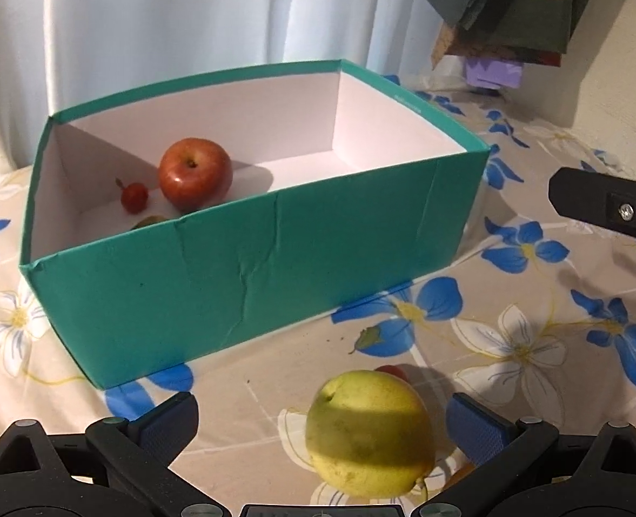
**Can you tell how far pixel (365,514) is from the camera? Give it in m.**
0.058m

**Could you tell me how far apart pixel (365,514) and pixel (344,75) really are? Give it in m.**
0.395m

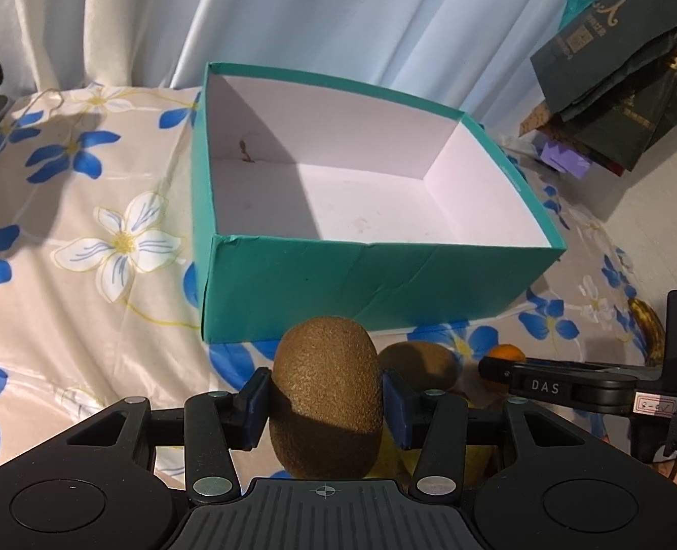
**Can you tell how far pixel (148,188) is from the camera? Give it in m.**
0.305m

**Could you tell me how far apart pixel (358,60) and pixel (181,297) really are? Give it in m.**
0.455m

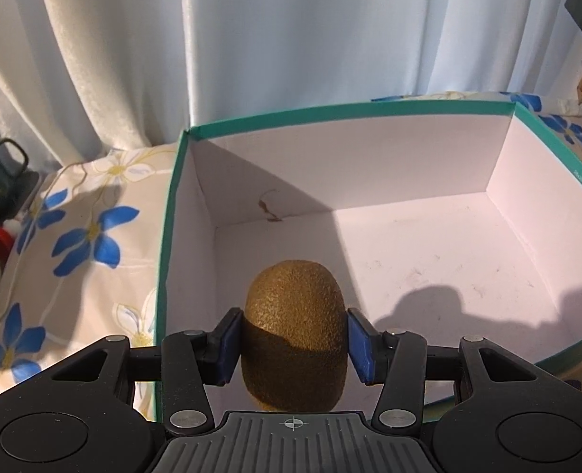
**Can you tell how far pixel (188,320) is from the camera? Give it in m.**
0.185m

**Could you tell me how far apart pixel (188,320) and pixel (296,268) really are? Give it in m.**
0.081m

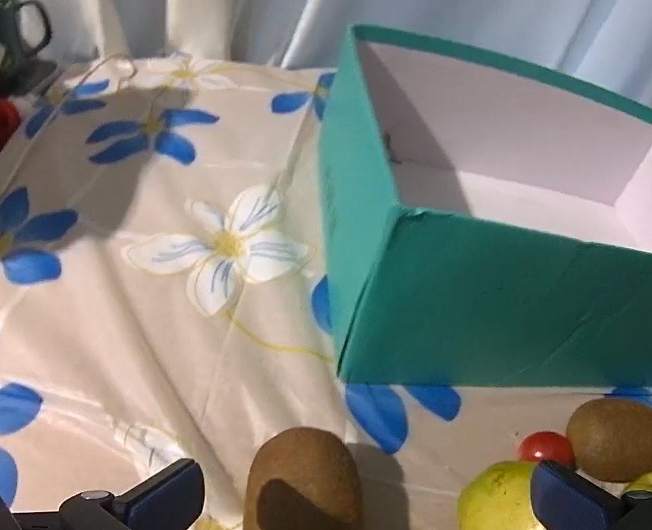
**Can you tell how far pixel (179,453) is from the camera? Give it in m.**
0.201m

**Could you tell me how far apart pixel (250,509) and pixel (631,70) really are? Give it in m.**
0.652m

